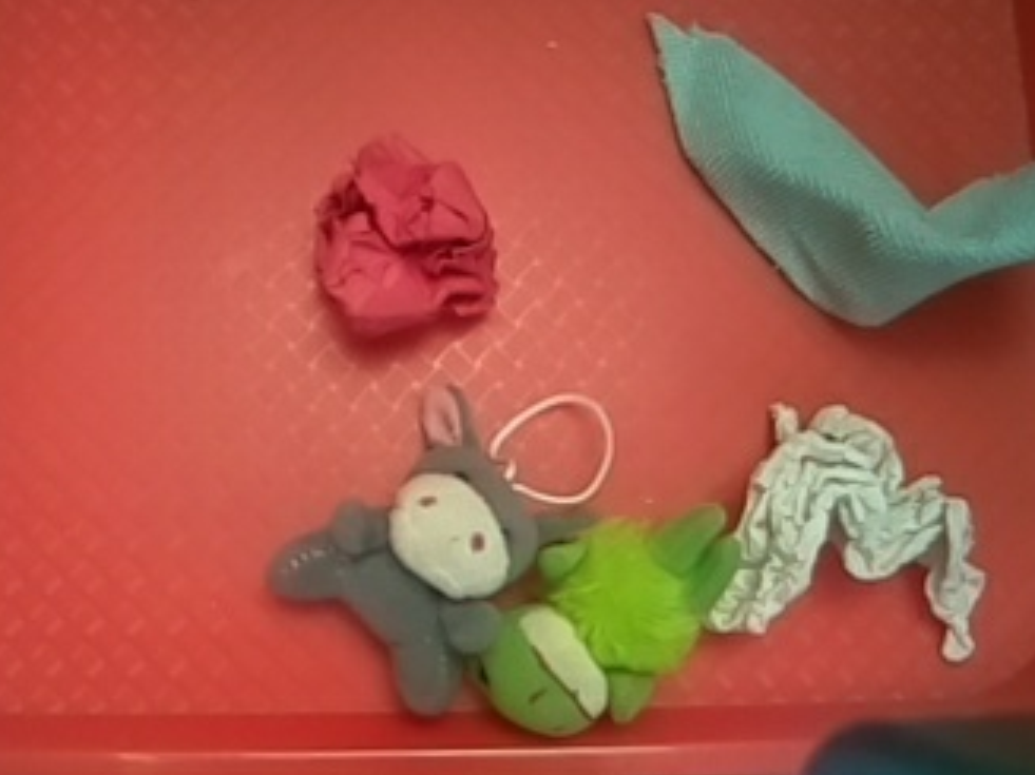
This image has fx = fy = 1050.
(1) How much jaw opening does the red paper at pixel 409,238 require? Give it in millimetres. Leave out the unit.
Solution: 46
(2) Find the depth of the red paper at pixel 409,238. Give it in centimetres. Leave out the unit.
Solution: 26.1
